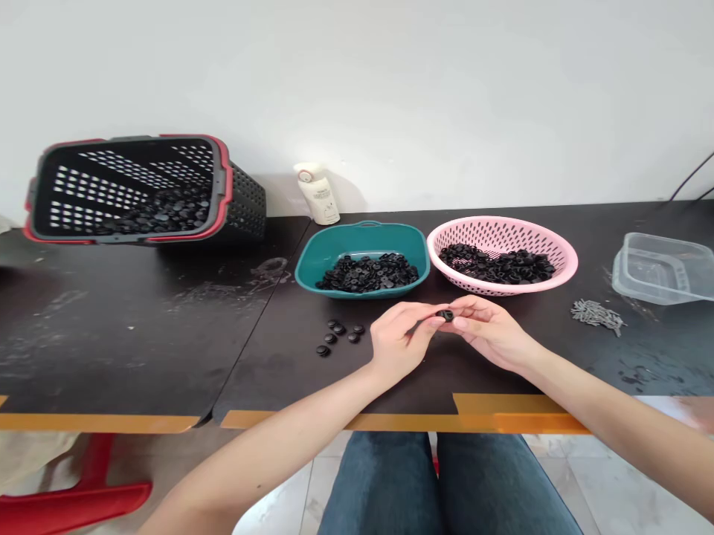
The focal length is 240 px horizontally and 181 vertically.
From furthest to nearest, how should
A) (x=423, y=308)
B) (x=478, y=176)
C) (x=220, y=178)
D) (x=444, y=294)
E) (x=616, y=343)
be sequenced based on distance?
(x=478, y=176) > (x=444, y=294) > (x=220, y=178) > (x=616, y=343) > (x=423, y=308)

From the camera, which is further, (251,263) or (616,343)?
(251,263)

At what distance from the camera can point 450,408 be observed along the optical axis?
10.67 inches

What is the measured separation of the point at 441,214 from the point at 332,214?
29.2cm

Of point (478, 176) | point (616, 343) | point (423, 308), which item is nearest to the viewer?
point (423, 308)

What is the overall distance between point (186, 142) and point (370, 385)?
1.991ft

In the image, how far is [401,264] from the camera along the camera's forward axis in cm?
44.0

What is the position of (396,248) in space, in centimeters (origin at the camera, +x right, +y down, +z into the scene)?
(8.1, -5.3, 47.8)

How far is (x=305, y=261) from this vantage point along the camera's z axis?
0.417 m

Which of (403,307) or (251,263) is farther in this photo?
(251,263)

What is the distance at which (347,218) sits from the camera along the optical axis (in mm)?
668

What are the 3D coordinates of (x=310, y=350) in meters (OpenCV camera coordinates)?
(-0.066, 0.162, 0.362)

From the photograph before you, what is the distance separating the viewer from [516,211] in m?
0.529

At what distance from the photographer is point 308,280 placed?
0.410 metres

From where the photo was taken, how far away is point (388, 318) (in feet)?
0.833

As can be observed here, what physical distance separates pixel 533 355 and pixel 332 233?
1.321 feet

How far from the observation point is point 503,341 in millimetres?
229

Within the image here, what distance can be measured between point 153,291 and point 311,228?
1.208 ft

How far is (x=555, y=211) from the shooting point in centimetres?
50.8

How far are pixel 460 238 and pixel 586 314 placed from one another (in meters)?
0.273

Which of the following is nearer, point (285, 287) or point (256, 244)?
point (285, 287)

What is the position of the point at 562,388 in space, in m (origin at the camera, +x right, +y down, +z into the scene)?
(0.216, 0.169, 0.220)

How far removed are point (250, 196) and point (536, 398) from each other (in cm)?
67.0
